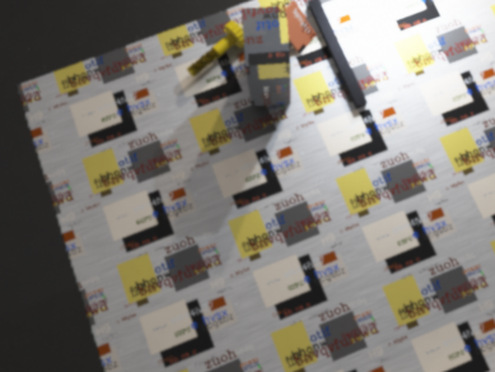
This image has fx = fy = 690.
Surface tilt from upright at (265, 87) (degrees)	0°
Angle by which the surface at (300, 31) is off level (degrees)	47°
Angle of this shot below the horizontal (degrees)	76°
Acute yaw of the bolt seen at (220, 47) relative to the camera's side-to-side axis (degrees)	42°
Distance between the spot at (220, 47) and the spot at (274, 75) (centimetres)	15.5 cm
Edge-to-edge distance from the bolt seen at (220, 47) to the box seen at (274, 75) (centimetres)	0.7 cm
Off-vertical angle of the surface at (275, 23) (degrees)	90°
